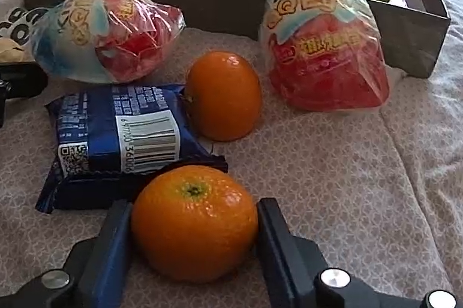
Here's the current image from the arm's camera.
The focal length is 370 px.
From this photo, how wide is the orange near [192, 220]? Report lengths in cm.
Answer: 3.7
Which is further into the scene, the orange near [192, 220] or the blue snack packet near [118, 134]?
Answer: blue snack packet
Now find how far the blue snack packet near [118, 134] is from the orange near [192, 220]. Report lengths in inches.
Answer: 1.8
